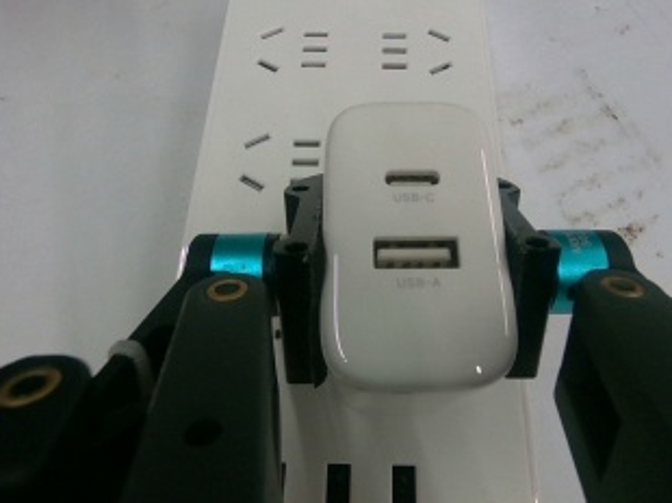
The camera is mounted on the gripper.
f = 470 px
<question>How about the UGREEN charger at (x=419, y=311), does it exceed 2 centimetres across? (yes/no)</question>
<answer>yes</answer>
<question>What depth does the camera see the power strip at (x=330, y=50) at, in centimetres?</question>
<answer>14.9 centimetres</answer>
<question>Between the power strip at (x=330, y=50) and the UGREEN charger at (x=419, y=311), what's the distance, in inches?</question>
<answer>3.9 inches</answer>
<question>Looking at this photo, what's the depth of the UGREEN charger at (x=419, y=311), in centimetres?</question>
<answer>8.4 centimetres</answer>
